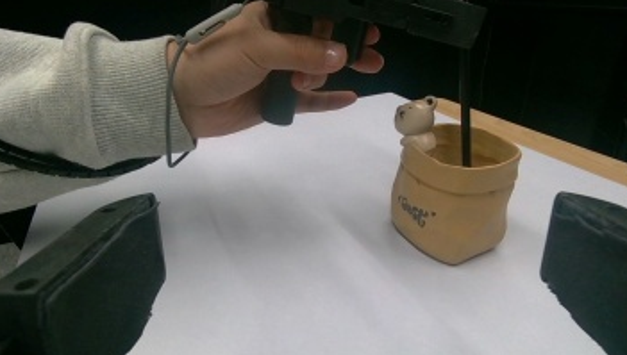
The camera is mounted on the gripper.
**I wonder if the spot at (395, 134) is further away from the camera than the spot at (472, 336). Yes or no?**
yes

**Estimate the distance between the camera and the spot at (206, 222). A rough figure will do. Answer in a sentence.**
The camera is 33 cm from the spot at (206, 222).

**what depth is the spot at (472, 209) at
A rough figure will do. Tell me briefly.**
Approximately 25 cm.

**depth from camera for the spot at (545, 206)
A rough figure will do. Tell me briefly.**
33 cm.

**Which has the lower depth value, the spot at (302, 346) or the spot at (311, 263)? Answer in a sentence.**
That's the spot at (302, 346).

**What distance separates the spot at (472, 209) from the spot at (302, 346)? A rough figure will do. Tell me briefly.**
13 cm

